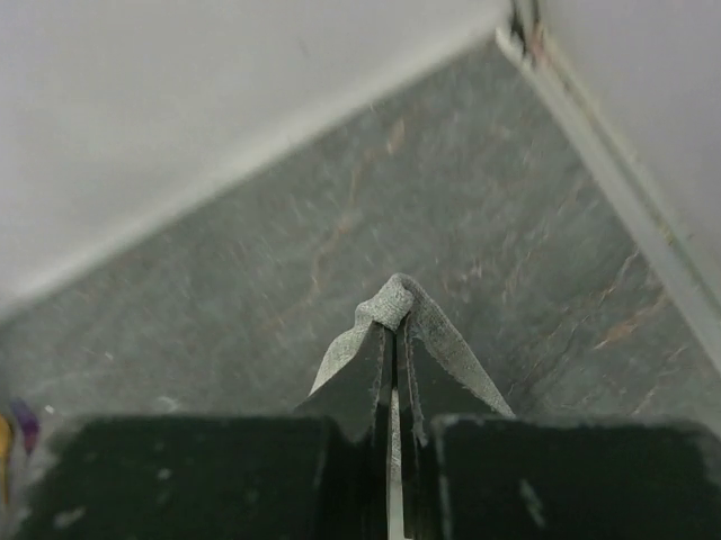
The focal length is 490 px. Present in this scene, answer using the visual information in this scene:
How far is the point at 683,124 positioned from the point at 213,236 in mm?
467

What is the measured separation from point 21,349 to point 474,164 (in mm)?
600

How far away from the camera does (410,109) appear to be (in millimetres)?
510

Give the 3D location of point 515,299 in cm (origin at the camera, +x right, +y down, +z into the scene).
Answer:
(13.2, 2.5, 40.4)

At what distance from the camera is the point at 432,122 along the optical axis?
0.495 m

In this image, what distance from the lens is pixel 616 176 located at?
40.5cm

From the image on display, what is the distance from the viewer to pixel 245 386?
491 millimetres

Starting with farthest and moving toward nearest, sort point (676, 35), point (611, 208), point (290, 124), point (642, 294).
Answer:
point (290, 124) > point (611, 208) > point (642, 294) > point (676, 35)

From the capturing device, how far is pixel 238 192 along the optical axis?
1.883ft

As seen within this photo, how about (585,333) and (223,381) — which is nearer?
(585,333)

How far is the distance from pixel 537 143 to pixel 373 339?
0.383 m

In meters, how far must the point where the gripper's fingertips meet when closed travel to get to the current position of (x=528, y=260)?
0.294

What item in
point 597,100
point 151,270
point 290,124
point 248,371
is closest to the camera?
point 597,100

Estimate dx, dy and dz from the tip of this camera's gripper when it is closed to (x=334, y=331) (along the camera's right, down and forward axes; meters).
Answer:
(-0.035, 0.041, 0.319)

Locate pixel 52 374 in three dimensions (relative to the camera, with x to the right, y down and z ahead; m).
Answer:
(-0.366, 0.125, 0.610)

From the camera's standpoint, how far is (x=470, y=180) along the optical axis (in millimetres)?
456

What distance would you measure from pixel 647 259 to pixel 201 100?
17.25 inches

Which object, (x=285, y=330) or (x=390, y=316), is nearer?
(x=390, y=316)

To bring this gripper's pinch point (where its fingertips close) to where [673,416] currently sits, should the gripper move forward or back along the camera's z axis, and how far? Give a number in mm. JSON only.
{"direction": "forward", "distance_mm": 182}

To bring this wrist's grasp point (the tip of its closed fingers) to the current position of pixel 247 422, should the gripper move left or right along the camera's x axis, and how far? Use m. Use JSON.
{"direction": "left", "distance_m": 0.019}

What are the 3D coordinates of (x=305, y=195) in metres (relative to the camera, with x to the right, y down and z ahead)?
(-0.057, -0.081, 0.532)

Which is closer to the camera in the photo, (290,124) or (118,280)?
(290,124)

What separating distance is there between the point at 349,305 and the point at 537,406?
0.193 meters

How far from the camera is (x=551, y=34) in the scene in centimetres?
47.2

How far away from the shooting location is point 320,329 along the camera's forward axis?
1.557 ft

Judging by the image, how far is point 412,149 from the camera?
0.494 meters

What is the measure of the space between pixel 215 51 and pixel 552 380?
413 mm
